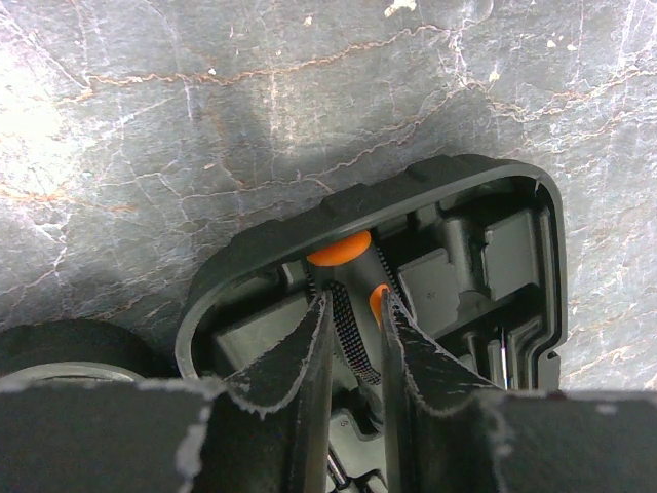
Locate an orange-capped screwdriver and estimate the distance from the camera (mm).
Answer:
(341, 249), 141 mm

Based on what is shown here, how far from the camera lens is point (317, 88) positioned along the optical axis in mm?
144

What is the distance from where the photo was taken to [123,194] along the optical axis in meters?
0.14

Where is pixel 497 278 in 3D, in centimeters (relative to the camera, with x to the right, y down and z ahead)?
(6.9, 1.3, 17.6)

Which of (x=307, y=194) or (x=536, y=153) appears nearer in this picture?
(x=307, y=194)

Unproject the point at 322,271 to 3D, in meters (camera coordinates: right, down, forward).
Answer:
(-0.002, 0.008, 0.145)

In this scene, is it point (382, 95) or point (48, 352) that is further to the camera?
point (382, 95)

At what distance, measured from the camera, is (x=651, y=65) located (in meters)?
0.18

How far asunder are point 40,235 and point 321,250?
0.08 metres

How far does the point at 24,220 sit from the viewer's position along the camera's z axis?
0.14 metres

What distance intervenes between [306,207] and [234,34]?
0.06 metres

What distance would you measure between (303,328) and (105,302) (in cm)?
8.3

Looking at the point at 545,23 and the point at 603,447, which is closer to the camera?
the point at 603,447

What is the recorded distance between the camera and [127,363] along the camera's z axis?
13.6 centimetres

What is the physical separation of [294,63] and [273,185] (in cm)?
4.0

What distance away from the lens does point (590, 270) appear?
235 mm

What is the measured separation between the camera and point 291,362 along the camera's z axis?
8.8 centimetres

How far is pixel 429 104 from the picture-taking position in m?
0.16
